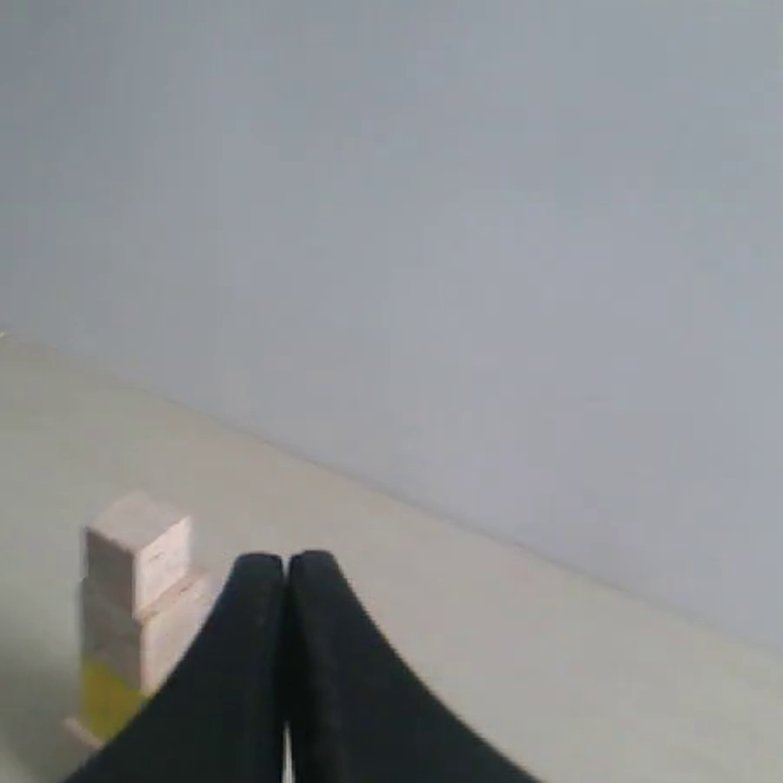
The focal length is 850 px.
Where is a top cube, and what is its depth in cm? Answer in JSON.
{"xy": [136, 546], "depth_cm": 43.4}
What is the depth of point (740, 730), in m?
0.61
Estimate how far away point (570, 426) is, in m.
0.70
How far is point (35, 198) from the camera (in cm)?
95.6
